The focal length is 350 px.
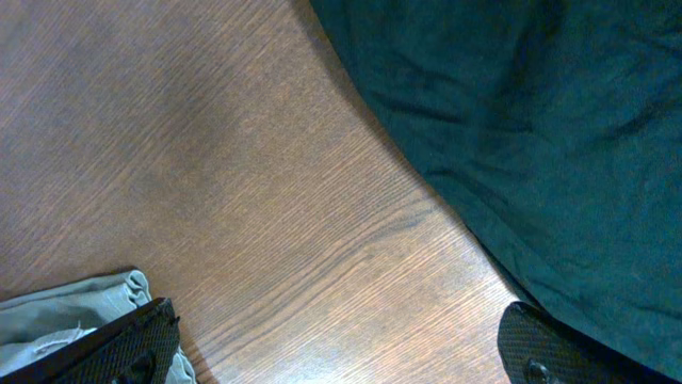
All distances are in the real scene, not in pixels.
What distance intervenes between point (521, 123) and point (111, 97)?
1.027 feet

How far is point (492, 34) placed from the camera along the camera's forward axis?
231 millimetres

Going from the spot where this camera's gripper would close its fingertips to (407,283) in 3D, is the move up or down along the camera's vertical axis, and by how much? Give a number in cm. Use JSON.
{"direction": "down", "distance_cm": 3.9}

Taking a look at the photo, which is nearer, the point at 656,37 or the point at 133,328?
the point at 133,328

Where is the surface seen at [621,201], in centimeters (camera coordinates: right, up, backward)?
(19.9, -0.7, -24.0)

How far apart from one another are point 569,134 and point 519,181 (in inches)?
1.77

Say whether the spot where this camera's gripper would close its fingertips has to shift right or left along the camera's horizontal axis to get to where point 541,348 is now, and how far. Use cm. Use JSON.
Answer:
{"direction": "right", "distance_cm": 4.6}

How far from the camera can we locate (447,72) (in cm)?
23.9

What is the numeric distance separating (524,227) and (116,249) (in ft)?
1.104

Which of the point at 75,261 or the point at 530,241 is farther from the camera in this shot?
the point at 75,261

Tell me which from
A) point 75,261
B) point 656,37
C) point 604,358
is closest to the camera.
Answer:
point 604,358

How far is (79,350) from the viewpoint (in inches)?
2.51

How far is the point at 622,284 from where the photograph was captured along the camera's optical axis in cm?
25.0

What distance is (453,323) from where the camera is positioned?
27.7cm

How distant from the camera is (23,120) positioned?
289 millimetres

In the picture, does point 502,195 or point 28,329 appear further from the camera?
point 28,329

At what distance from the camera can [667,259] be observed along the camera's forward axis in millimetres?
244

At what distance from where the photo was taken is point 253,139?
0.876 ft

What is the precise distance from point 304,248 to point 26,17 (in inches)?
11.21

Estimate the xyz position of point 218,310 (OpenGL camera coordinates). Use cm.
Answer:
(-10.4, -10.5, -30.1)

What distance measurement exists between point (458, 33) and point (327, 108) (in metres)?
0.103

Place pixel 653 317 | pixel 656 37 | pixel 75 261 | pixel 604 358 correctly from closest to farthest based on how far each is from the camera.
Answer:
pixel 604 358, pixel 656 37, pixel 653 317, pixel 75 261

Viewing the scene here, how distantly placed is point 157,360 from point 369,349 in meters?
0.236

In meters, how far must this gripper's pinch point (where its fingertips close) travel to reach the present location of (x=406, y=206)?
0.177

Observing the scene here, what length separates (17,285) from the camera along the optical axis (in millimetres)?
324

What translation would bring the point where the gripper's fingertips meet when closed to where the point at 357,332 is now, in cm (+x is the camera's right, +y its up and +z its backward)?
(1.7, -8.4, -19.4)

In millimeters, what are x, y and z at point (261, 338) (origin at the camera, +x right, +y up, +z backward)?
(-67, -130, -302)
